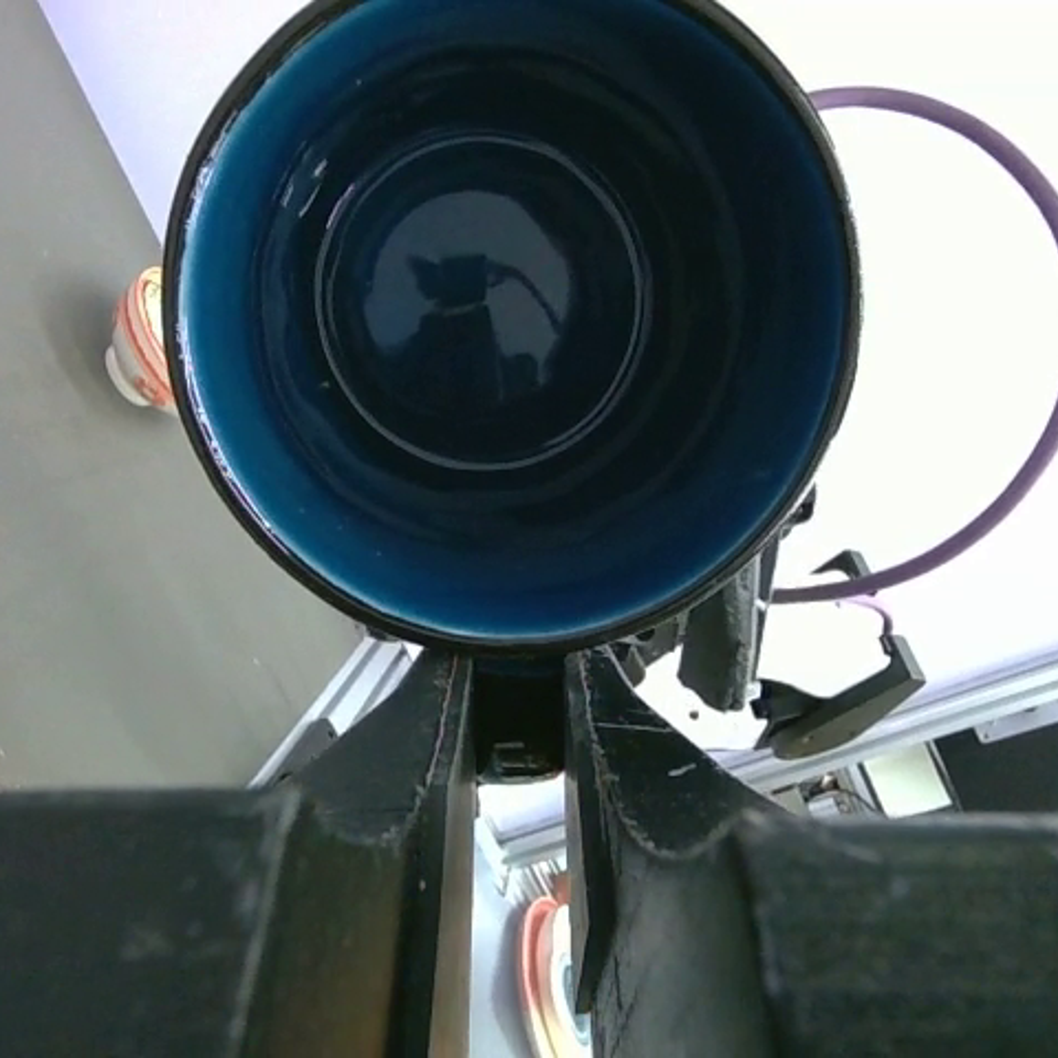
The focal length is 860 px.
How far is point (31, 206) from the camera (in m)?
0.601
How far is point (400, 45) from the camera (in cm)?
11.7
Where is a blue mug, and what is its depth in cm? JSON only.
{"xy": [512, 309], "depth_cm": 15.8}
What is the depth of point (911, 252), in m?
0.732
